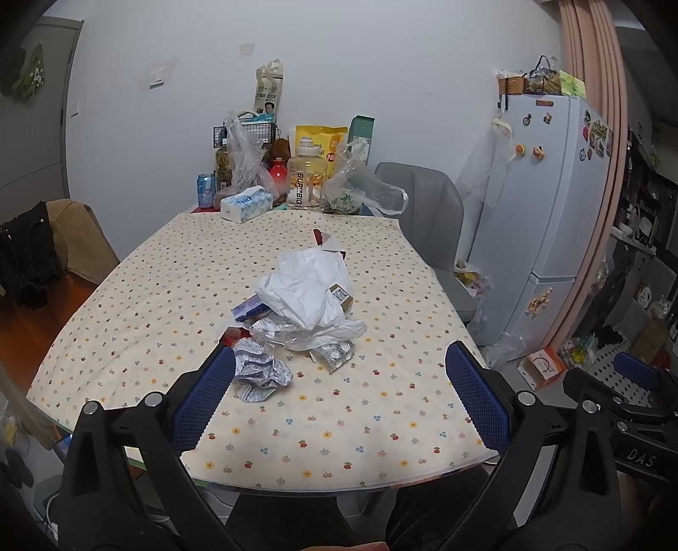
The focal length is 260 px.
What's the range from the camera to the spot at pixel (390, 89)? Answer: about 99.5 cm
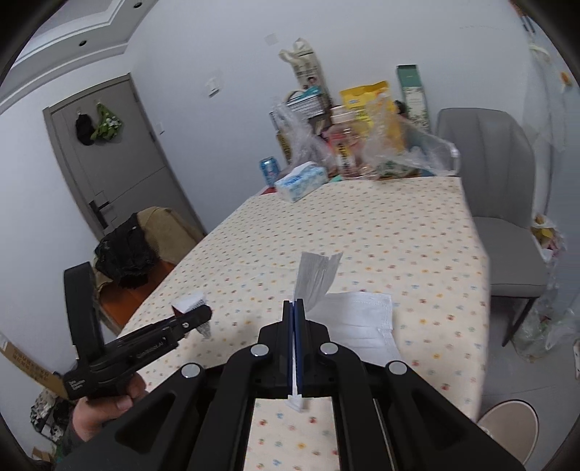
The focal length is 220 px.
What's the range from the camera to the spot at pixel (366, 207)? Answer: about 47.8 cm
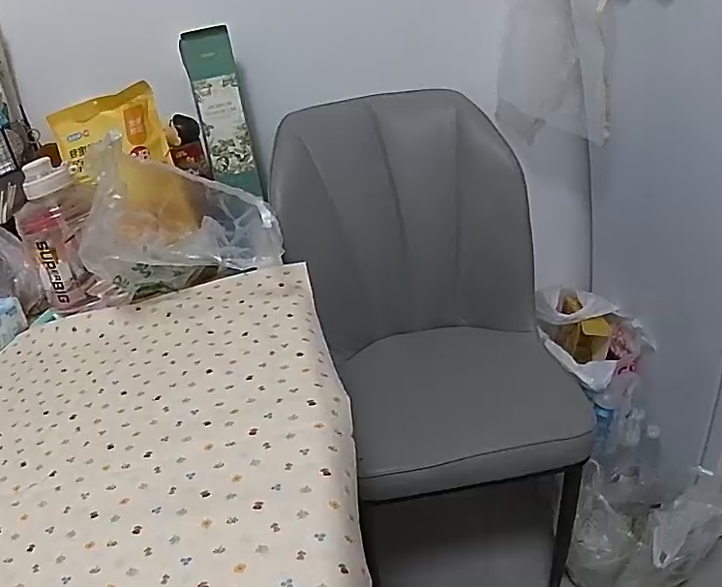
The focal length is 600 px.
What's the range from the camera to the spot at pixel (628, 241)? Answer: about 120.4 cm
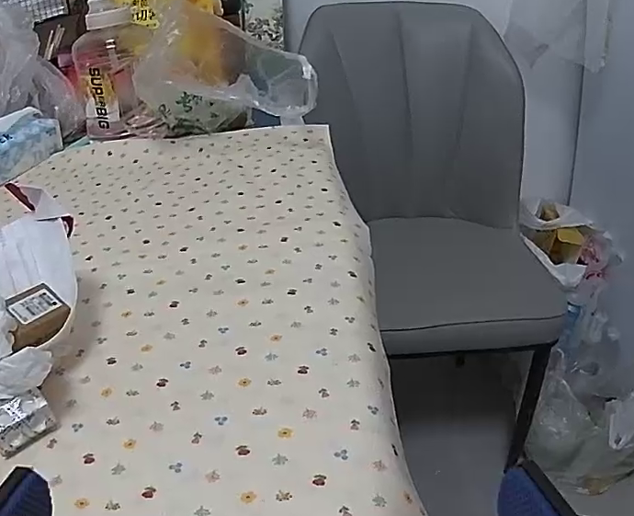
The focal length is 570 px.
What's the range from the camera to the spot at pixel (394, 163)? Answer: about 118.3 cm
